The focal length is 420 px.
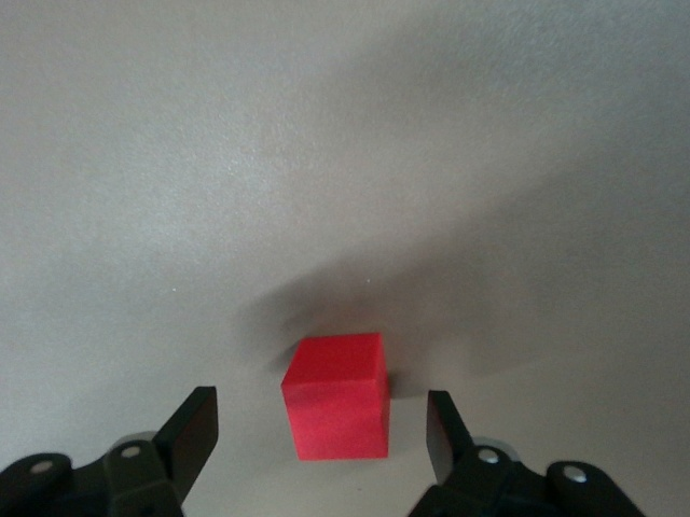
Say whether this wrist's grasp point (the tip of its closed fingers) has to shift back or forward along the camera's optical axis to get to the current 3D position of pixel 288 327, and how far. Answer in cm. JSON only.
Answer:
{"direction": "forward", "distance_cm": 2.3}

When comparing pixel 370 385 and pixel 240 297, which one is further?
pixel 240 297

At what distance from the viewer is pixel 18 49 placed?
16.2 cm

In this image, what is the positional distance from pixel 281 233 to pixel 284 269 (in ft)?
0.053

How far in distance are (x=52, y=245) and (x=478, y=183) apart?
18.7 centimetres

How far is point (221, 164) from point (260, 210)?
0.94 inches

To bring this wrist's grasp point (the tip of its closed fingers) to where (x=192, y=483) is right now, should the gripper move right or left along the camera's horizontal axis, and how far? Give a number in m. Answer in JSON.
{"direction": "left", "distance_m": 0.039}

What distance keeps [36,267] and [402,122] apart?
0.583 feet

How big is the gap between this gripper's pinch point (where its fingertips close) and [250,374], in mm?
49

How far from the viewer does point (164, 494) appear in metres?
0.086

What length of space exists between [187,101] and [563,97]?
0.139 metres

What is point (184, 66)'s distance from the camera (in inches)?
6.18

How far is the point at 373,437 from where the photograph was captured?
15.9 centimetres

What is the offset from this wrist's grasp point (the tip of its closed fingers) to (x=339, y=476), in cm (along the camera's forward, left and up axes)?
(4.5, -0.6, -4.6)

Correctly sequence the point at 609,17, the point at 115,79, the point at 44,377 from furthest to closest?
the point at 44,377
the point at 115,79
the point at 609,17

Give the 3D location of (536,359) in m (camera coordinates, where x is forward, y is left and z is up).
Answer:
(0.178, -0.080, -0.041)

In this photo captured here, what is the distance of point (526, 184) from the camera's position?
15.7 centimetres

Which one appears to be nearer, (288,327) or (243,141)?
(243,141)

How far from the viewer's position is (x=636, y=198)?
0.154m

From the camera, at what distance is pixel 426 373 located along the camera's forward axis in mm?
186

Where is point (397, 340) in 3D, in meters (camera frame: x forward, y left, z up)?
(0.183, -0.021, -0.034)

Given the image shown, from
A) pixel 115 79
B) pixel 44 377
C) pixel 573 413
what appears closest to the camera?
pixel 115 79

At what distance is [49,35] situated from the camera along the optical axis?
0.159m

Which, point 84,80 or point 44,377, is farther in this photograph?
point 44,377

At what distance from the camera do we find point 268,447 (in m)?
0.209

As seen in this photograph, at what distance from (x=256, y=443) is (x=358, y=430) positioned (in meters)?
0.076

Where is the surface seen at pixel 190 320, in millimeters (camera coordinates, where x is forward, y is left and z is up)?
(191, 73, -26)
